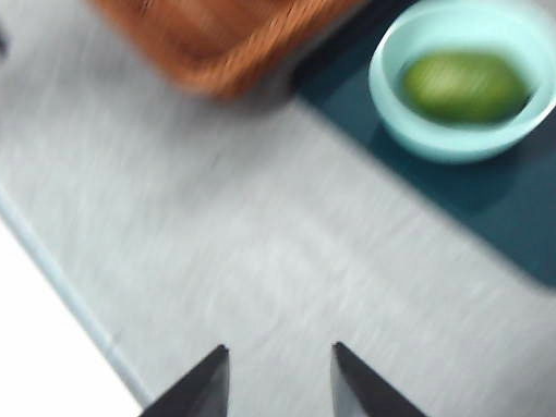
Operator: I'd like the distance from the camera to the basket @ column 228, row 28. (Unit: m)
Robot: About 0.435 meters.
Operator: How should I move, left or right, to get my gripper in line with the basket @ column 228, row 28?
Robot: Left.
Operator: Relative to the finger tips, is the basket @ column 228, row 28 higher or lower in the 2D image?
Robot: Higher.
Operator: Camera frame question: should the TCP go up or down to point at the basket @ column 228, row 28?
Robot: Up.
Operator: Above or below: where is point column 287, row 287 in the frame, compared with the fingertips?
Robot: Above.
